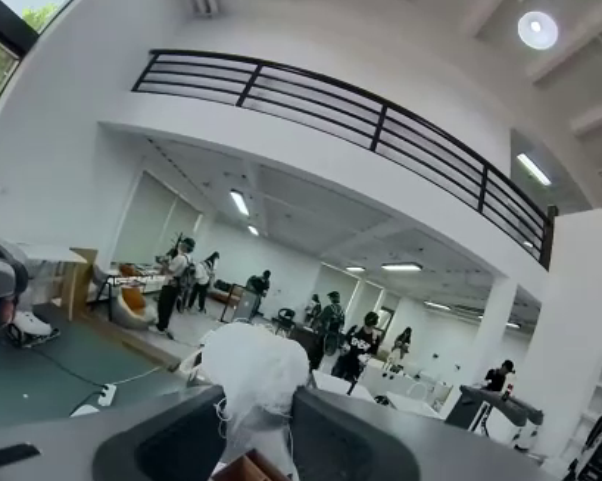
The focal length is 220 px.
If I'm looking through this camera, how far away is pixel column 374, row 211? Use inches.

117.7 in

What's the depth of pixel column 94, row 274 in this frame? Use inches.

95.6 in

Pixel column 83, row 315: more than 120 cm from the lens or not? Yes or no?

yes

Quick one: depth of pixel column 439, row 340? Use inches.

243.9 in

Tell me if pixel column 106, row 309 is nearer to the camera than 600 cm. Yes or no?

yes

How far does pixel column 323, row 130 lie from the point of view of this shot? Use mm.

2387 mm

